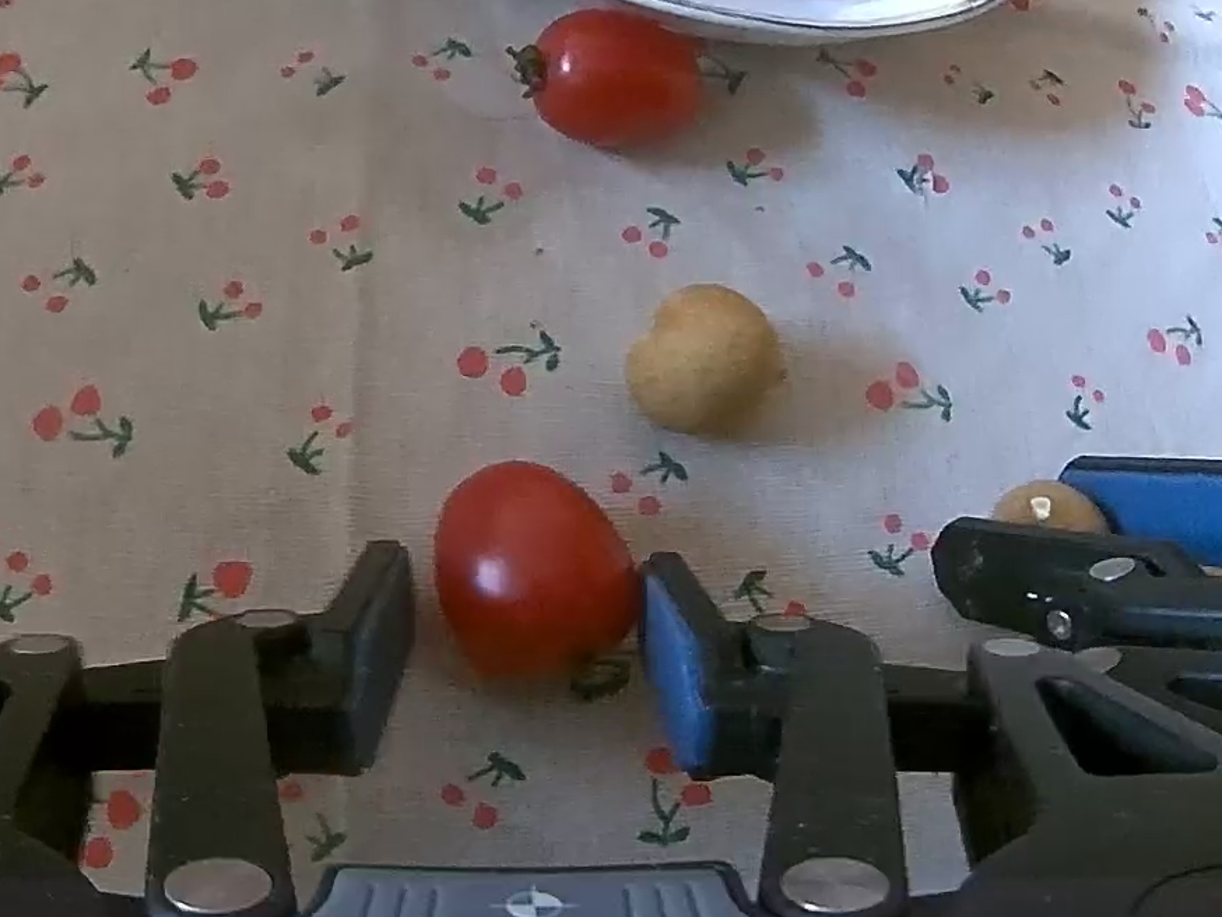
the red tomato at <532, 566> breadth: 1.1 inches
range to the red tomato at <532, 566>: 5.5 inches
